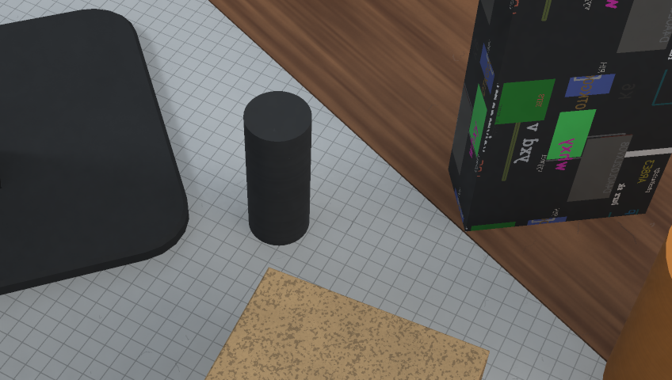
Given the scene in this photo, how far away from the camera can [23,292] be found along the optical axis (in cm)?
48.0

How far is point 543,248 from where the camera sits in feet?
1.65

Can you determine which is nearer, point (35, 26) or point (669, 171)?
point (669, 171)

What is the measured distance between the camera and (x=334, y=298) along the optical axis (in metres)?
0.42

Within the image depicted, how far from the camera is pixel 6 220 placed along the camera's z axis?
492mm

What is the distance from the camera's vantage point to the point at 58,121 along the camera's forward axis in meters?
0.53

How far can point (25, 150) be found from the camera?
0.52 metres

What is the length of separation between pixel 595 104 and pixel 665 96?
1.20 inches

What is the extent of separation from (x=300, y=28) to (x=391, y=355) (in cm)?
24.2

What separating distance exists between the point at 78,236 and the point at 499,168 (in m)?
0.19

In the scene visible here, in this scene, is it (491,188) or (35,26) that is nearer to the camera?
(491,188)

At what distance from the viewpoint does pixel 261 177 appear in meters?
0.46

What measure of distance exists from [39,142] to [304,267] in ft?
0.48

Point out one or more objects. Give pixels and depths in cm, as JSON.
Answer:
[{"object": "cylinder", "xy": [278, 166], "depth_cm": 45.5}]

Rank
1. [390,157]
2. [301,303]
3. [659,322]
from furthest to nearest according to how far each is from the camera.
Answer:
[390,157] → [301,303] → [659,322]

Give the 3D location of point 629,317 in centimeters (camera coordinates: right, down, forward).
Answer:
(11.8, 5.1, 42.9)

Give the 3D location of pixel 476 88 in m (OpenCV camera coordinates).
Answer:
(0.061, -0.044, 0.461)

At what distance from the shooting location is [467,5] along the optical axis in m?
0.61
